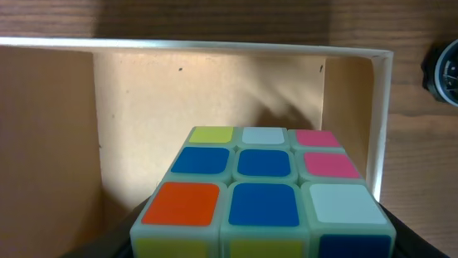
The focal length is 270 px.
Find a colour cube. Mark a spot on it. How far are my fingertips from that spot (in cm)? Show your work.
Where the fingertips would meet: at (262, 206), depth ~ 9.5 cm
Colour cube: at (353, 232), depth ~ 6.0 cm
Forward = object depth - fingertip depth = 6.0 - 9.5 = -3.5 cm
Right of the fingertips ~ 2.0 cm
Down from the fingertips ~ -0.7 cm
Total distance = sqrt(forward**2 + right**2 + down**2) = sqrt((-3.5)**2 + 2.0**2 + (-0.7)**2) = 4.1 cm
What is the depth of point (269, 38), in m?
0.207
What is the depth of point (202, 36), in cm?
20.7
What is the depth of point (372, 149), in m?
0.119
